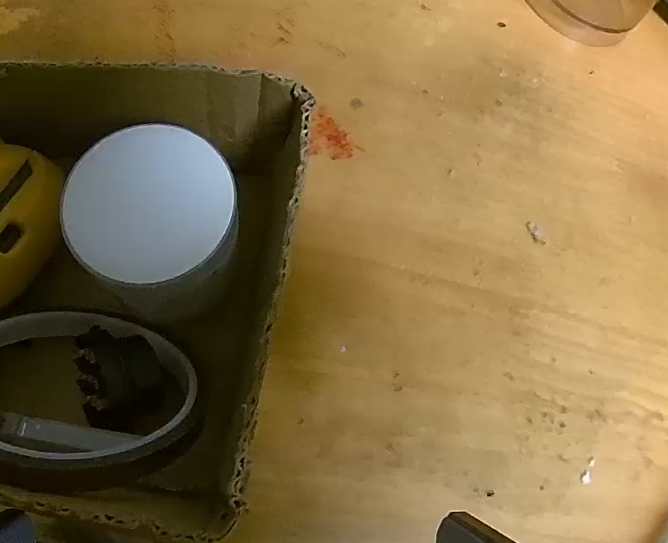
- Need depth of point (134, 290) from the camera. Measure in mm. Answer in JSON.
- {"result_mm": 173}
- How far from the camera would you say point (492, 353) is (mm)? Answer in JSON.
- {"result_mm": 248}
- I'd like the distance from the camera to point (254, 20). Measure in mm. Answer in JSON.
- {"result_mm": 278}
